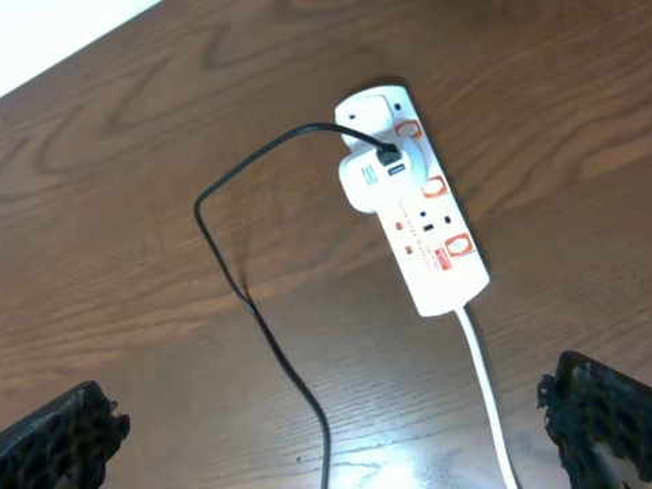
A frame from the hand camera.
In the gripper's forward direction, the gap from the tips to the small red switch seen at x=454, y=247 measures 10.4 inches.
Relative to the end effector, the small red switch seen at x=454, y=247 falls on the right.
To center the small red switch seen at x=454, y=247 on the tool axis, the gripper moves 4.6 inches right and 3.4 inches down.
